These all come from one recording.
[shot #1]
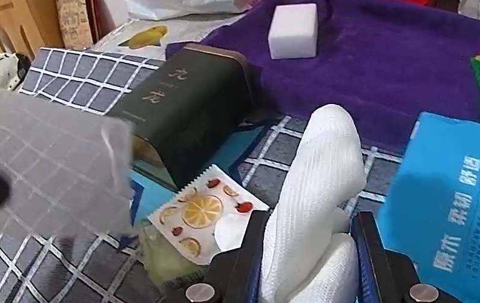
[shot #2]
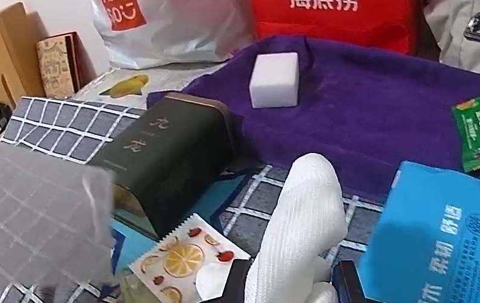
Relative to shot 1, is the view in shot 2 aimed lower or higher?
Higher.
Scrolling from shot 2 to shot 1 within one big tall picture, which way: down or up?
Down.
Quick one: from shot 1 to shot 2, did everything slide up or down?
Down.
